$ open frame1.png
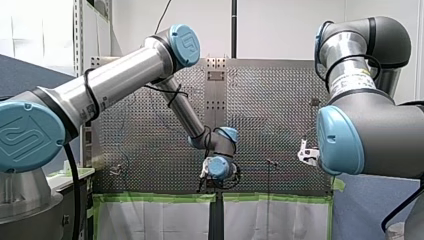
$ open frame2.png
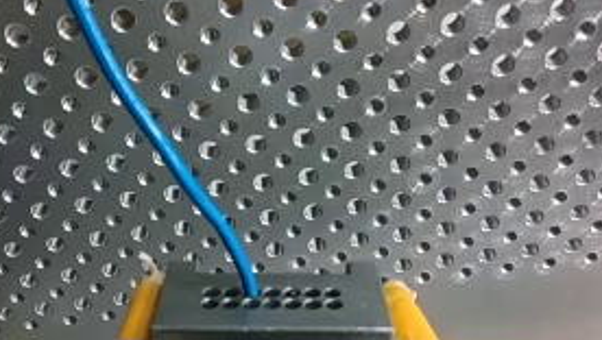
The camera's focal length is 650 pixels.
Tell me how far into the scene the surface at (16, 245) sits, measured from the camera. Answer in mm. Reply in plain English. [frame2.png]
The camera is 300 mm from the surface at (16, 245).
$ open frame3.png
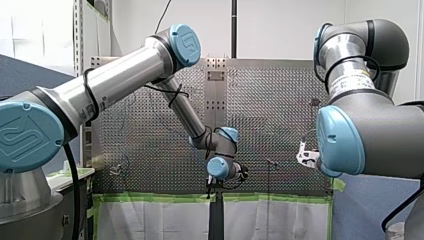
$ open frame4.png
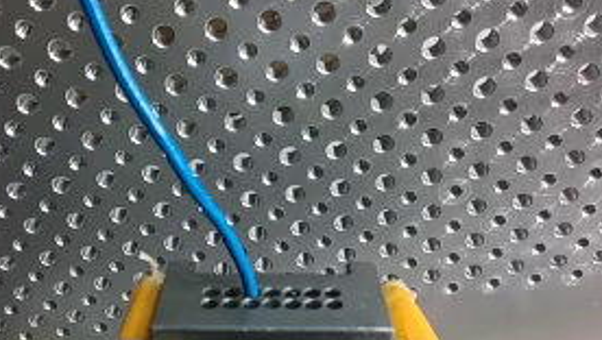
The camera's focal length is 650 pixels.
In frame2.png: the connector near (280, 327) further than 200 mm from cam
no
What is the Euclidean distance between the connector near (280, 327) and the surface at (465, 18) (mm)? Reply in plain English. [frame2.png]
Best guess: 179 mm.
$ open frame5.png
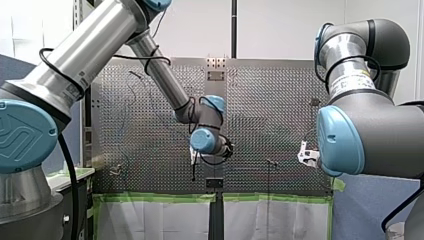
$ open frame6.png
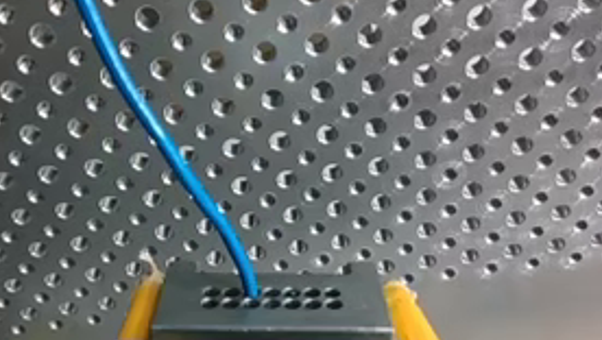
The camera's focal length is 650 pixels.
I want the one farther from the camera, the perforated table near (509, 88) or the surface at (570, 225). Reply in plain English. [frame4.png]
The surface at (570, 225) sits farther back.
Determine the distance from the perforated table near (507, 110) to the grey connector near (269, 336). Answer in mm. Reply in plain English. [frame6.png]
They're about 194 mm apart.
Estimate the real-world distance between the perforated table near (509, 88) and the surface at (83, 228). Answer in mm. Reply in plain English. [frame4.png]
Somewhere around 193 mm.
